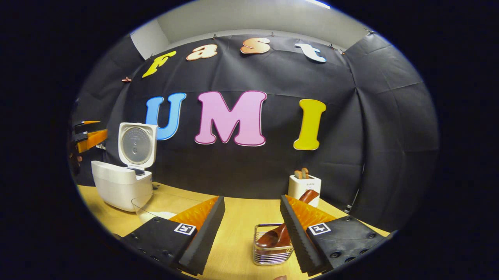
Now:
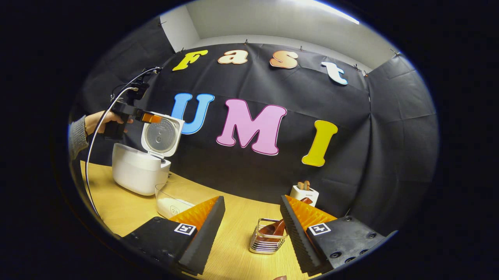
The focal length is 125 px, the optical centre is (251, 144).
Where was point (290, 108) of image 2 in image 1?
[269, 91]
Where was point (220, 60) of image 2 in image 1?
[188, 57]
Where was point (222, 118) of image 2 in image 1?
[197, 115]
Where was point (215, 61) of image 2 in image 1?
[184, 59]
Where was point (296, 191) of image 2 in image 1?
[295, 181]
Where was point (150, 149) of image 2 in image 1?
[129, 162]
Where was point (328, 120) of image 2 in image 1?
[313, 98]
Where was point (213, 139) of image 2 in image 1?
[191, 139]
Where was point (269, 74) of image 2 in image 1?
[242, 62]
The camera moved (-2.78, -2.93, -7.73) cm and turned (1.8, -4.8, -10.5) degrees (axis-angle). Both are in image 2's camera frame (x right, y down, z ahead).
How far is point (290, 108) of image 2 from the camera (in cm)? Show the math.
In image 1: (269, 91)
Lens distortion: too large to triangulate
Depth: about 66.7 cm
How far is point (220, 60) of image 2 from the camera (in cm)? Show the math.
In image 1: (188, 57)
Lens distortion: too large to triangulate
Depth: about 73.4 cm
